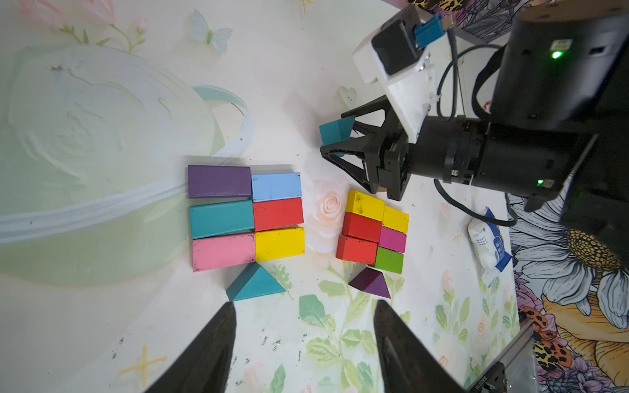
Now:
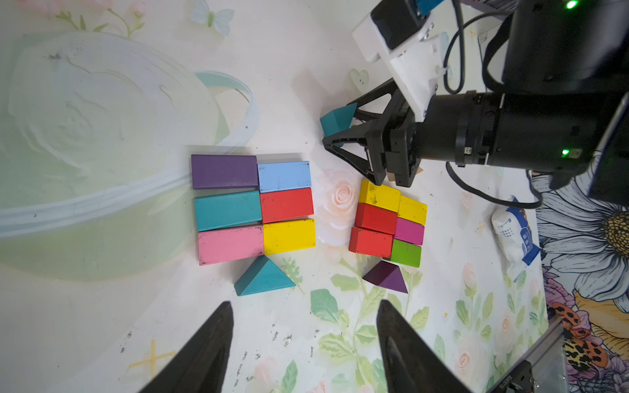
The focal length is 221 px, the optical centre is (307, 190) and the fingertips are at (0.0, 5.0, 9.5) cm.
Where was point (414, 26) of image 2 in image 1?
[412, 57]
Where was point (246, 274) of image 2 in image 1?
[238, 281]
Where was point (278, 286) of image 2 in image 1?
[269, 291]
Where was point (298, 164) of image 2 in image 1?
[289, 176]
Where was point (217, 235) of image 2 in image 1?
[211, 242]
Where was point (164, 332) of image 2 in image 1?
[156, 338]
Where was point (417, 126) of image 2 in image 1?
[410, 147]
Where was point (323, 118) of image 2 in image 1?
[321, 128]
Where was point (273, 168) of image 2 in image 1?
[266, 179]
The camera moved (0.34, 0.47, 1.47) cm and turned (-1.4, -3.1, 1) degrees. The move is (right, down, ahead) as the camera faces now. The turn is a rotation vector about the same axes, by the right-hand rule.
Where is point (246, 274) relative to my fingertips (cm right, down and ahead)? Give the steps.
Match in image 1: (238, 281)
Lens distortion: small
With the camera's turn undone = (238, 281) rotated by (1.4, 3.1, -1) degrees = (253, 274)
Shift in x = 253 - 246 = 7 px, too small to triangulate
Depth by eye ~ 22.2 cm
Right of the camera ~ -6.2 cm
Down from the camera ~ 8.0 cm
From the fingertips = (right, down, depth) - fingertips = (-6.2, 8.0, 22.2) - (0.0, 5.0, 9.5) = (-6.2, 3.0, 12.7) cm
Between the fingers? no
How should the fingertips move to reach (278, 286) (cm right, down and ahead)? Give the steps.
Match in image 1: (269, 291)
Lens distortion: small
With the camera's turn undone = (269, 291) rotated by (1.4, 3.1, -1) degrees = (283, 284)
Shift in x = 283 - 278 = 5 px, too small to triangulate
Depth by eye ~ 21.6 cm
Right of the camera ~ -2.8 cm
Down from the camera ~ 8.8 cm
From the fingertips = (right, down, depth) - fingertips = (-2.8, 8.8, 21.6) - (0.0, 5.0, 9.5) = (-2.8, 3.8, 12.1) cm
Between the fingers? no
